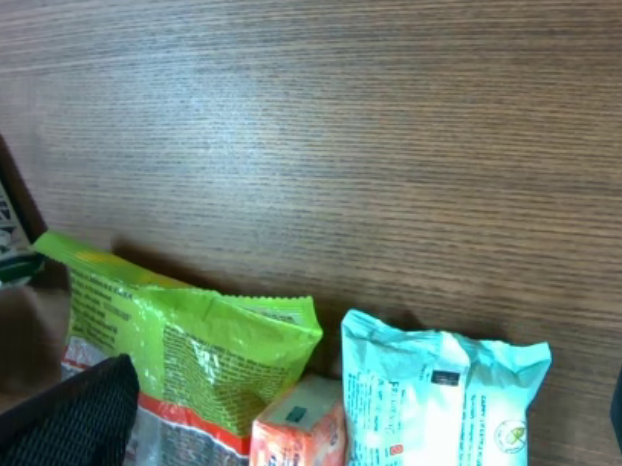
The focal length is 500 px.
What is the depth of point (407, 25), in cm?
21.2
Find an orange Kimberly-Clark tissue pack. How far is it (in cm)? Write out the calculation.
Position in the image: (298, 427)
Edge pixels: (254, 427), (344, 427)
Size in pixels = 344 - 254 = 90 px
Actual size ≈ 3.5 cm
Distance = focal length * actual size / size in pixels = 500 * 3.5 / 90 = 19.4 cm
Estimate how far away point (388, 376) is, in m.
0.187
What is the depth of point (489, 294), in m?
0.206
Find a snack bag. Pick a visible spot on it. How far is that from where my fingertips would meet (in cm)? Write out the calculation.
Where the fingertips would meet: at (373, 383), depth ≈ 9.5 cm
Snack bag: at (442, 387), depth ≈ 18.0 cm
Forward = object depth - fingertip depth = 18.0 - 9.5 = 8.5 cm
Right of the fingertips ≈ 2.5 cm
Down from the fingertips ≈ 3.3 cm
Distance = sqrt(forward^2 + right^2 + down^2) = sqrt(8.5^2 + 2.5^2 + 3.3^2) = 9.5 cm
